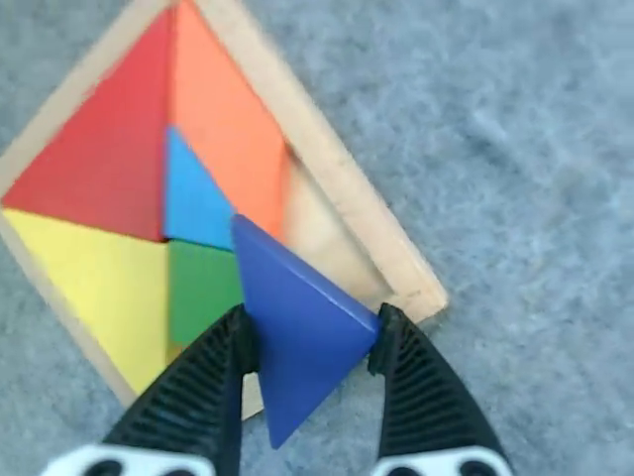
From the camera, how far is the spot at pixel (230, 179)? About 0.129 metres
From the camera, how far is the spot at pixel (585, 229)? About 0.114 metres
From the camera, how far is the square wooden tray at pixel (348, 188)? About 0.120 metres
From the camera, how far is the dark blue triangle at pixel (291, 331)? About 0.118 metres
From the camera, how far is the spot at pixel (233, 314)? About 0.118 metres
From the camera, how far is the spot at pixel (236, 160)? About 0.127 metres
